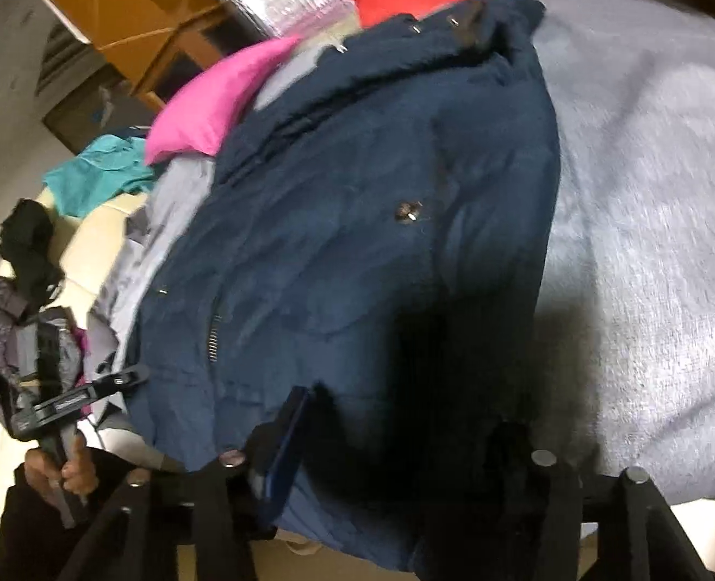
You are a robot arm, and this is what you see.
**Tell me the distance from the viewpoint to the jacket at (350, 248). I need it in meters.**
0.151 m

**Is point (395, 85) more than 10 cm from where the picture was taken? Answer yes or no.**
Yes

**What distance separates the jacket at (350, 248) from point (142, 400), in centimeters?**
26.6 cm

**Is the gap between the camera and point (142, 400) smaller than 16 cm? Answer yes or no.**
No

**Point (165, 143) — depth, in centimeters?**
66.5 cm

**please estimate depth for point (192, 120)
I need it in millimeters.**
603 mm

